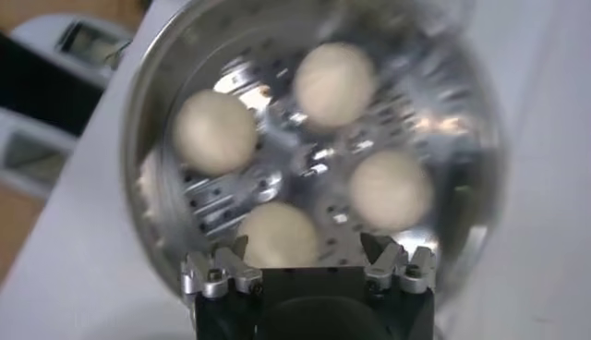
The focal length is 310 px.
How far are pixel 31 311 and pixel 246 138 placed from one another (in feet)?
1.264

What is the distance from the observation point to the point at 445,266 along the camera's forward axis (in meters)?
0.259

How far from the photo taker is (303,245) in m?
0.271

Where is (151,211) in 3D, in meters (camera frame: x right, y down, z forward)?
(-0.115, 0.028, 0.238)

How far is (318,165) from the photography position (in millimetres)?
298

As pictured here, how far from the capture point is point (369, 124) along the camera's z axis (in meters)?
0.307

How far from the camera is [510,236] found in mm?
469

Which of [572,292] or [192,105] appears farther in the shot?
[572,292]

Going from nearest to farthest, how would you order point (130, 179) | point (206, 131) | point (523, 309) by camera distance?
point (130, 179) < point (206, 131) < point (523, 309)

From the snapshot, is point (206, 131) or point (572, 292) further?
point (572, 292)

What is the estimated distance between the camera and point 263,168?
0.295 m

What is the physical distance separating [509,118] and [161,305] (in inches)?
23.51

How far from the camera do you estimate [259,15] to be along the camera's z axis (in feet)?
0.928

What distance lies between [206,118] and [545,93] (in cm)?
54.8

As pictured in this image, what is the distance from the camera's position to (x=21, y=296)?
394 mm

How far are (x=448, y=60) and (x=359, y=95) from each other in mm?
83

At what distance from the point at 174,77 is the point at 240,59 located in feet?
0.228

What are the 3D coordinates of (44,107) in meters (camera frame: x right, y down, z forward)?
(-0.639, -0.171, 0.760)

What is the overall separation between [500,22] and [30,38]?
4.052 ft

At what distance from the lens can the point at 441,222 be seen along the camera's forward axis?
0.279 metres

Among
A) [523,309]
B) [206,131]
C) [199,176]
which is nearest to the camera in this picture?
[206,131]

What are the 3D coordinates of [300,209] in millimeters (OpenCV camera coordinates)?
(3, 32, 294)

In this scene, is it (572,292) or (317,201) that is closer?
(317,201)
